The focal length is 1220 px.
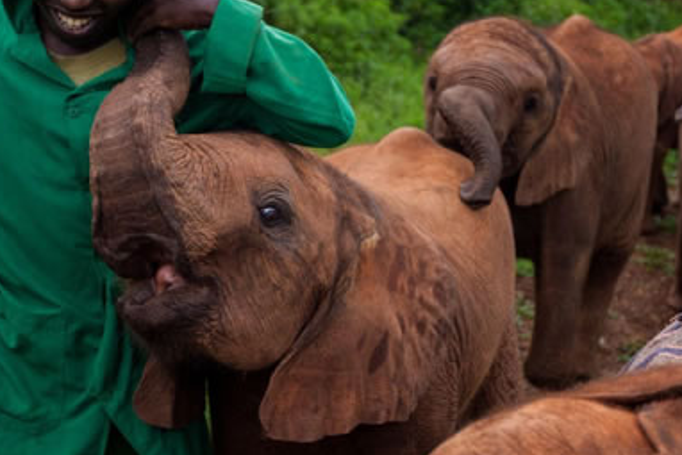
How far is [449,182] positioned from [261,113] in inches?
56.3

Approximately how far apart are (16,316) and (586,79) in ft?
14.1

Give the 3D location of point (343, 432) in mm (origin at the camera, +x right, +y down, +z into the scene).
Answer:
(7, 474, 2835)

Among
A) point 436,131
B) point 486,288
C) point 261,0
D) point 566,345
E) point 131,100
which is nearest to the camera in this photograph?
point 131,100

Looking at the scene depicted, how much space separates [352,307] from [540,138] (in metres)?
3.19

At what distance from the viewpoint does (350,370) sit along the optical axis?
2.84 m

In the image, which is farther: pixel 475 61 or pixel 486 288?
pixel 475 61

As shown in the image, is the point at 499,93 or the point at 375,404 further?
the point at 499,93

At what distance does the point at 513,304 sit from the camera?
13.9ft

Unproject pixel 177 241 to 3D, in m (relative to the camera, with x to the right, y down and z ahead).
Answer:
(-0.33, 0.03, 2.49)

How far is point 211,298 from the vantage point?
8.33ft

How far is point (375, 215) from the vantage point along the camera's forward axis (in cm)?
305

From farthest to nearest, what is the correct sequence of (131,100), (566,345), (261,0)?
(261,0)
(566,345)
(131,100)

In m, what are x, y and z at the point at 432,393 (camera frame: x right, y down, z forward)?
(0.24, 0.43, 3.19)

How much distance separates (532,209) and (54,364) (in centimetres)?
371

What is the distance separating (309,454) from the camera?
3.23 metres

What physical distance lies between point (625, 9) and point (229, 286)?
16142mm

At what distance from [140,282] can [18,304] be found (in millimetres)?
411

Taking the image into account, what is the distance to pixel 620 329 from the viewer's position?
26.2ft

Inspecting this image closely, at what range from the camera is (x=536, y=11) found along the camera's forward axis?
1470 centimetres

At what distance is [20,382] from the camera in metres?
2.86

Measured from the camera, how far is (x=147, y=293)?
2543 mm

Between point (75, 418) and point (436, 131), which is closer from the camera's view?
point (75, 418)
